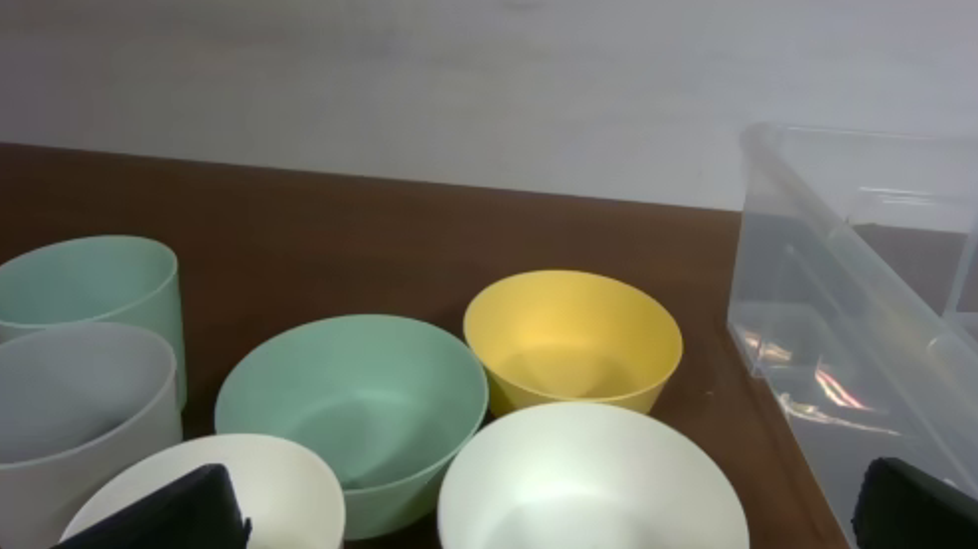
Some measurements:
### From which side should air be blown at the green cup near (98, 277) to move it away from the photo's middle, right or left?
right

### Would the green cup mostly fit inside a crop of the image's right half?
no

